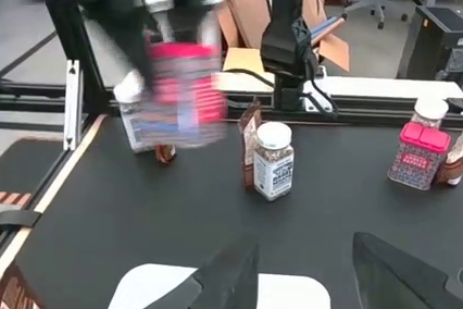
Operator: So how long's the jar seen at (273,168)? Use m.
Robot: I'd say 0.112 metres.
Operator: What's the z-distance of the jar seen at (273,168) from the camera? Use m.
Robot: It's roughly 0.469 metres from the lens.
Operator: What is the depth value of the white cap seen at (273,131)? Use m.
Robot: The white cap seen at (273,131) sits about 0.460 metres away.
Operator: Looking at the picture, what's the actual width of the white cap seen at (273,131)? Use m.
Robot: Around 0.042 metres across.
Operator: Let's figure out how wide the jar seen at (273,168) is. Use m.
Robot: About 0.052 metres, judging by the image.
